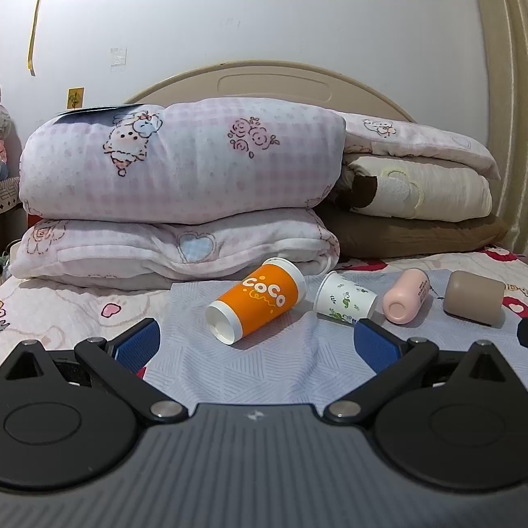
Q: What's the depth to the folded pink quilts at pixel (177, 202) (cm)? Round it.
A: 50 cm
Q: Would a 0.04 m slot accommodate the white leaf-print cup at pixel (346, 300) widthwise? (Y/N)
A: N
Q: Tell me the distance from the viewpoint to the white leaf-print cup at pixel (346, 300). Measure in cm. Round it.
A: 41 cm
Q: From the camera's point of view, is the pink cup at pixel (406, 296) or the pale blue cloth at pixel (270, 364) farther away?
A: the pink cup
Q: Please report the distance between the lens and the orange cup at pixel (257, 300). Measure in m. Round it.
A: 0.39 m
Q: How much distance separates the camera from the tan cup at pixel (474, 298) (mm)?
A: 391 mm
